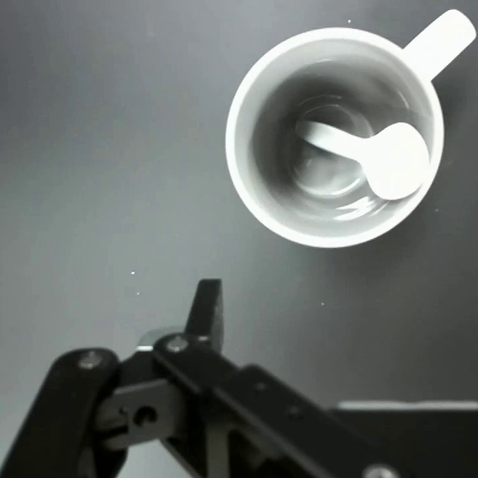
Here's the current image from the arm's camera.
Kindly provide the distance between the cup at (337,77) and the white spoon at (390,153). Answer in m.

about 0.059 metres

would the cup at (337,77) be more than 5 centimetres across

yep

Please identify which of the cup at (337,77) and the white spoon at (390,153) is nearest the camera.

the white spoon

